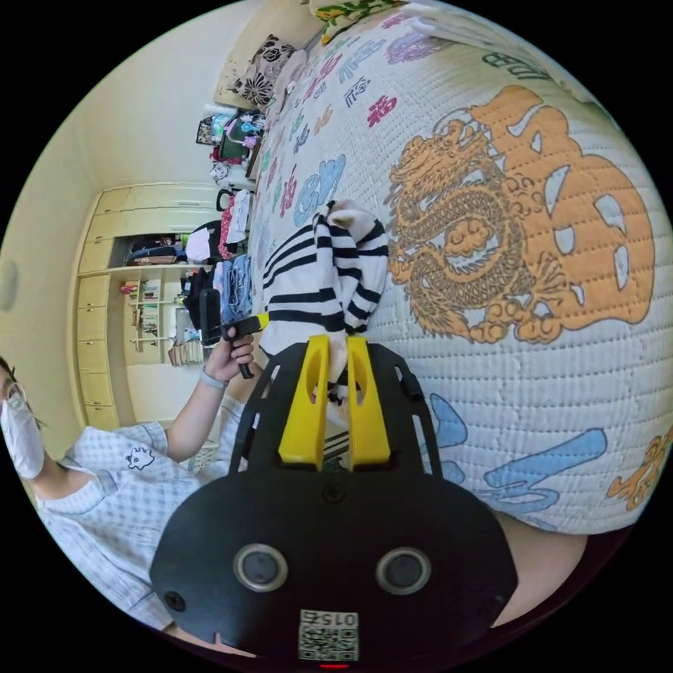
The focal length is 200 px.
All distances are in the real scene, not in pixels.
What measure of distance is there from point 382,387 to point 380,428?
0.020m

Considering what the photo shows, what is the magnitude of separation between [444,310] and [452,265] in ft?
0.086

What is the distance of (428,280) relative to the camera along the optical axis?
10.9cm

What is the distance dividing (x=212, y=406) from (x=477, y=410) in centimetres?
45.5

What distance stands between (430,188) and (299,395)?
145 millimetres

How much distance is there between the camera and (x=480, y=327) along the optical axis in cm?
8.4

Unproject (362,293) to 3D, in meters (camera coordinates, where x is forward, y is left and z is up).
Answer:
(0.142, -0.020, 0.035)

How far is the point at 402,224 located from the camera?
0.122 meters

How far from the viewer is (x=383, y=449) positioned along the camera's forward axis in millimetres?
60

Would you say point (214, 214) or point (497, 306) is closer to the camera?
point (497, 306)

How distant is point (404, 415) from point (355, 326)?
3.56 inches

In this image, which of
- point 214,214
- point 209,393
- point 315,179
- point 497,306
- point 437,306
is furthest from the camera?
point 214,214

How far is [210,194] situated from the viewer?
1909 millimetres

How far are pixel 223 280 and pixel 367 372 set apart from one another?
2.705 feet

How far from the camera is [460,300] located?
0.304 ft

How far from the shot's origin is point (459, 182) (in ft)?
0.259

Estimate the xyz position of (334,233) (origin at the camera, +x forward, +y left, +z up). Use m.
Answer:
(0.133, 0.001, 0.079)

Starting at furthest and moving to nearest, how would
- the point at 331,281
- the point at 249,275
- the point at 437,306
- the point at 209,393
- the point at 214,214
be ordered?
1. the point at 214,214
2. the point at 249,275
3. the point at 209,393
4. the point at 331,281
5. the point at 437,306

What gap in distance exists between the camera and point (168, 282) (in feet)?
7.070

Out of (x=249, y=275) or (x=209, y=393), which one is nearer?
(x=209, y=393)

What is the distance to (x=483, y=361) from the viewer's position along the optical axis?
83mm

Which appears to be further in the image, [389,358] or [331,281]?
[331,281]

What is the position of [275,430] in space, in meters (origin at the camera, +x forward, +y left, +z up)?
(0.067, 0.022, -0.033)
